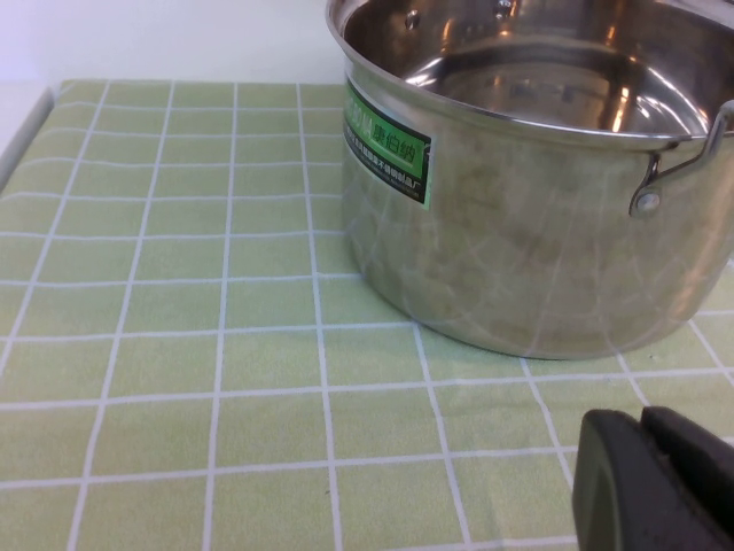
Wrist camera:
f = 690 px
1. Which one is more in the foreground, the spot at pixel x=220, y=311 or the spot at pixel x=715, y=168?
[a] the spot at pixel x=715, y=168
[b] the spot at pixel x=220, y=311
a
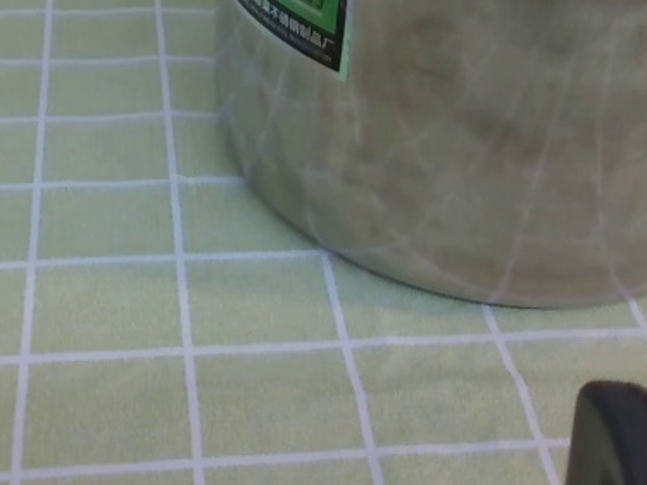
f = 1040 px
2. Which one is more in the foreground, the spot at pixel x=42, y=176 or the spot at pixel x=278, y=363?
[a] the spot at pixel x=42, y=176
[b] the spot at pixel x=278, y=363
b
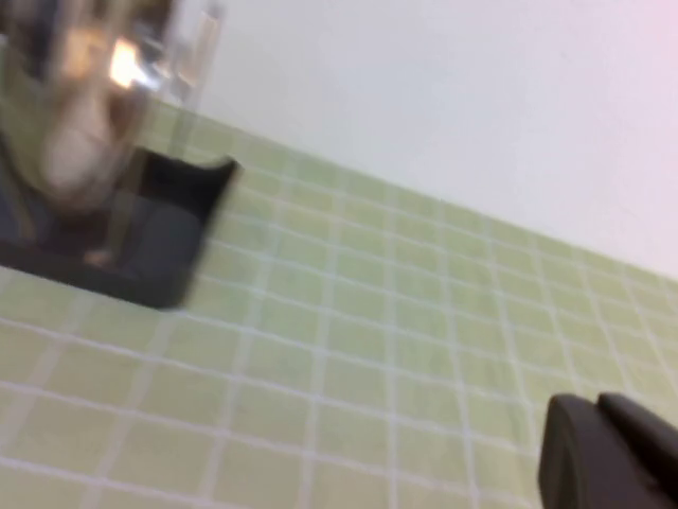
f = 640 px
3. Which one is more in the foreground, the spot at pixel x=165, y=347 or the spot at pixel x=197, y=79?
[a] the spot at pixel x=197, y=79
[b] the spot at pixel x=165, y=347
b
